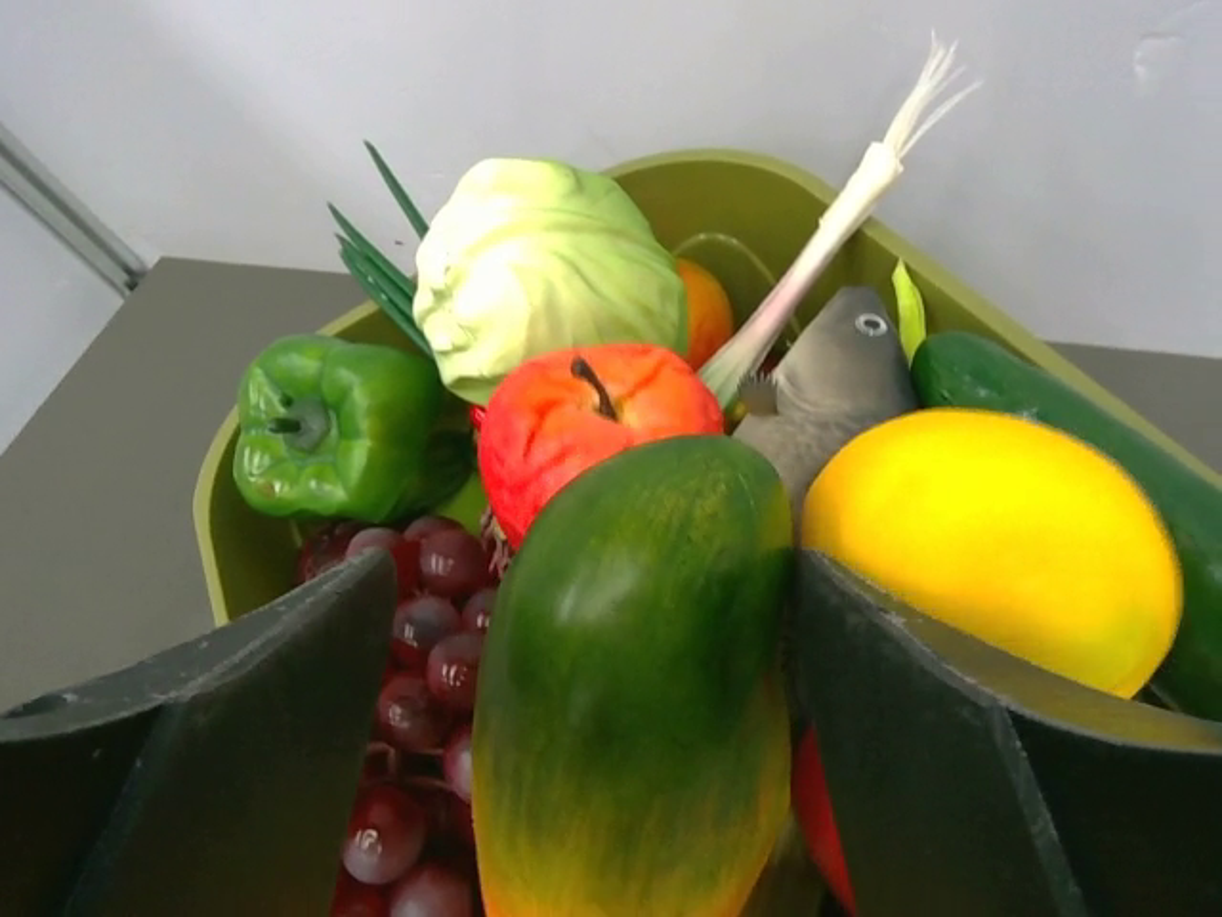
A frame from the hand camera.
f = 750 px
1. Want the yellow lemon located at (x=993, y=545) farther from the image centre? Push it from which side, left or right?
left
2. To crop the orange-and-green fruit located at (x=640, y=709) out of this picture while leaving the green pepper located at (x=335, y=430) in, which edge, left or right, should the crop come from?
right
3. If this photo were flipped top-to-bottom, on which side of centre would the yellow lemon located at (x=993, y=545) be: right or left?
right
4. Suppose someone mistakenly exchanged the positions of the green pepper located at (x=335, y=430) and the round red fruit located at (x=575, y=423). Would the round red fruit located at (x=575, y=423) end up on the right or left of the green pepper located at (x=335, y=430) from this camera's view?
left
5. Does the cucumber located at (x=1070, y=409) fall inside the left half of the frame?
no
